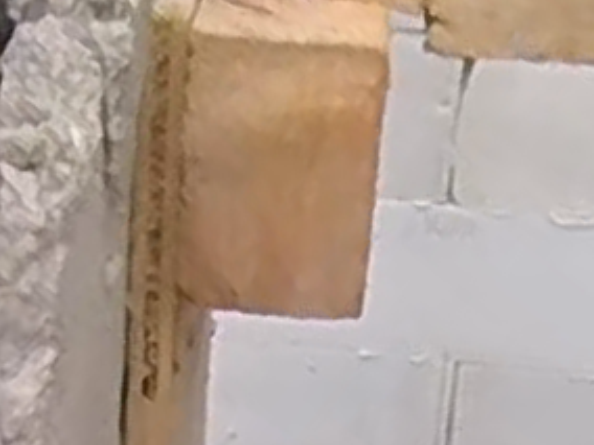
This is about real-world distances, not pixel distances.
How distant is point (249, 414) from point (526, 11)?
1644 mm

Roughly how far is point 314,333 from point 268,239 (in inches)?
63.71

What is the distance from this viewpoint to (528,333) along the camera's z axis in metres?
1.777

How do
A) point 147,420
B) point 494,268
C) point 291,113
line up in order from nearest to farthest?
1. point 291,113
2. point 147,420
3. point 494,268

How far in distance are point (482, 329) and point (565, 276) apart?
5.61 inches

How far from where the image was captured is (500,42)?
289 millimetres

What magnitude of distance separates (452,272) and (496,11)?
4.872 feet

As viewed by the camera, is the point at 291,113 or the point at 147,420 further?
the point at 147,420

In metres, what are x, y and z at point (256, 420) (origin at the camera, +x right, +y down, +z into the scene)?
(-0.055, 0.266, 1.902)

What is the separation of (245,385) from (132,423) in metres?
1.609

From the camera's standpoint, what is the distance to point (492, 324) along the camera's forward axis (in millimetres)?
1791

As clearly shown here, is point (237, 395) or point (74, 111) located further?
point (237, 395)

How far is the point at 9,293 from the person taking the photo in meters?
0.192

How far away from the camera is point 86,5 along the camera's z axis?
0.219 metres

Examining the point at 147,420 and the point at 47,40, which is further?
the point at 147,420

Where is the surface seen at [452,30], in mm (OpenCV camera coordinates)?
(32, -39, 290)

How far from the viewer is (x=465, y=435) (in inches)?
74.67

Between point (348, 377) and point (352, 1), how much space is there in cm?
163.8

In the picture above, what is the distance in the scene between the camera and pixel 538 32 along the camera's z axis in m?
0.289

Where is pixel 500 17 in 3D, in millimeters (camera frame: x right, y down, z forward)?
(41, -41, 288)

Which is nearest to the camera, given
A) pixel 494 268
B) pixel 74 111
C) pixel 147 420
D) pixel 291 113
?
pixel 74 111

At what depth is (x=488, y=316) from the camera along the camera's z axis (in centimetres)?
178.5

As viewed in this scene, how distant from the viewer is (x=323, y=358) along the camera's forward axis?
1.887 metres
